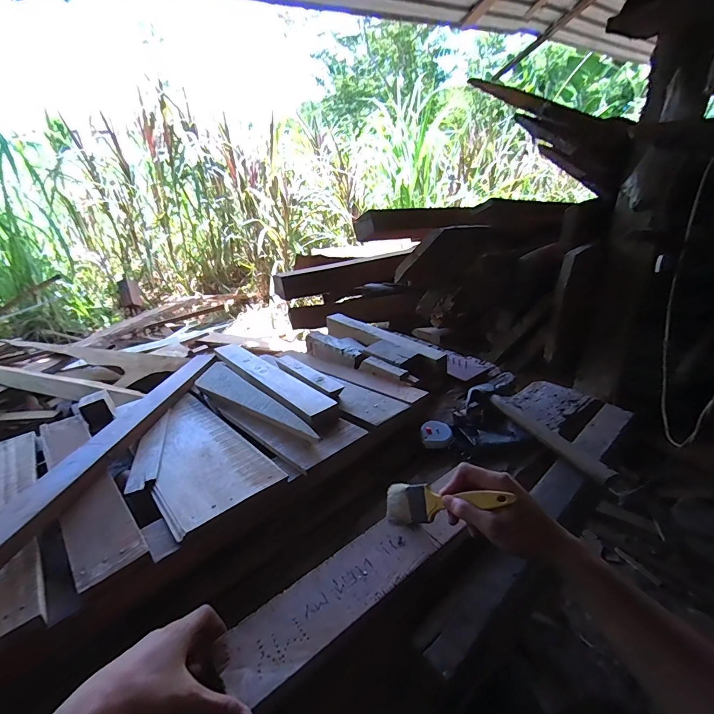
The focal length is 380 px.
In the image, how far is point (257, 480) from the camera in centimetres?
52.9

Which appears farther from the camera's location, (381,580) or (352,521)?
(352,521)

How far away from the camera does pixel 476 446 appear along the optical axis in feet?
2.13

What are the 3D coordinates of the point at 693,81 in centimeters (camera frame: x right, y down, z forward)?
(82.4, -67.5, 93.0)

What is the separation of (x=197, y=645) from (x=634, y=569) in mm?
1256

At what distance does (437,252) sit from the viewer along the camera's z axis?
5.225ft

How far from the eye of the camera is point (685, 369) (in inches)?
43.46

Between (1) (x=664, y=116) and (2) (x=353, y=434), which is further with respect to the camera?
(1) (x=664, y=116)

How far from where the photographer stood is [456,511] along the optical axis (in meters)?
0.43

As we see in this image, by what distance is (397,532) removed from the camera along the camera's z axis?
19.09 inches

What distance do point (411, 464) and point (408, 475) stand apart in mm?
20

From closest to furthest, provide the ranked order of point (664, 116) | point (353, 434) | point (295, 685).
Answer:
1. point (295, 685)
2. point (353, 434)
3. point (664, 116)

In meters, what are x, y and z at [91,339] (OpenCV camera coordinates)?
(-1.359, -0.090, 1.943)

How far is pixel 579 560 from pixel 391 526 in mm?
211

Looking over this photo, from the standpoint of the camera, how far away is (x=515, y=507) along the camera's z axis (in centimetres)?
40.5

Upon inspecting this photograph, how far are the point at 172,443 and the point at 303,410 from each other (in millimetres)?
224

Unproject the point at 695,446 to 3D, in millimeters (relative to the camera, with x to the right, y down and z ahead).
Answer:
(1177, 313, 1323)

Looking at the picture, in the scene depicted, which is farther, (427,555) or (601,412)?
(601,412)

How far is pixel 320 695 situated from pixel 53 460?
0.54 m

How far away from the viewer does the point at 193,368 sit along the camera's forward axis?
0.90m

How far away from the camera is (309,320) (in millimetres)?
1844

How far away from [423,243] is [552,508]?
107.9 centimetres

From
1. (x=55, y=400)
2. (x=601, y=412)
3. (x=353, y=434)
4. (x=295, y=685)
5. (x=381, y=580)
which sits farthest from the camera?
(x=55, y=400)
